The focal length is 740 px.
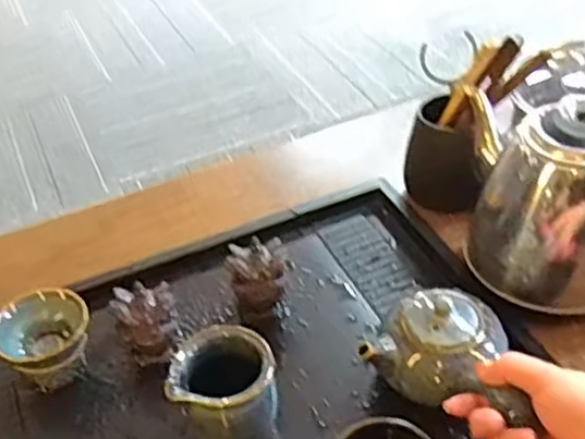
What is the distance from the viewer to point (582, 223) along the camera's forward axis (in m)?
0.58

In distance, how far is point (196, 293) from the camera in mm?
655

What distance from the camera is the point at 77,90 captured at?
1.97 metres

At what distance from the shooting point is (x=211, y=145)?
1791 mm

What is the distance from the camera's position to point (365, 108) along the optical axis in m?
1.84

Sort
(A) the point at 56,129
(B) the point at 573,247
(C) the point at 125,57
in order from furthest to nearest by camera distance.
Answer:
(C) the point at 125,57, (A) the point at 56,129, (B) the point at 573,247

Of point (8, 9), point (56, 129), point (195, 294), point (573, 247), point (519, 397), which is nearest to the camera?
point (519, 397)

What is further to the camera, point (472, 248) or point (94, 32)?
point (94, 32)

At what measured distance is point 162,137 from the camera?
1822 mm

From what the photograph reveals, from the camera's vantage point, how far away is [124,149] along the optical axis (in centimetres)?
177.9

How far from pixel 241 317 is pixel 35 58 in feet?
5.76

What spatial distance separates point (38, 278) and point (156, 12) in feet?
5.89

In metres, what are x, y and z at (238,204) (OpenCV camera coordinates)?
(-0.055, -0.015, 0.739)

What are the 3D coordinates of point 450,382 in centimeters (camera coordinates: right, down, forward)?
(11.2, 11.7, 52.3)

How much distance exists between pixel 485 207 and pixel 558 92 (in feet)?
0.48

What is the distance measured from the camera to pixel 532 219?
0.59m

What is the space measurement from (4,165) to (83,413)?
132.5 cm

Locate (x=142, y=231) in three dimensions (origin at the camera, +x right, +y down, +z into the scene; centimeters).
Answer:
(-14.6, 1.2, 70.8)

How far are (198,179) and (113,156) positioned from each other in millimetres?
1031

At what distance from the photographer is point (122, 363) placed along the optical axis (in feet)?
1.95

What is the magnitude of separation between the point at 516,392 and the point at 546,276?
0.472ft

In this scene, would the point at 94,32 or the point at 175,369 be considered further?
the point at 94,32
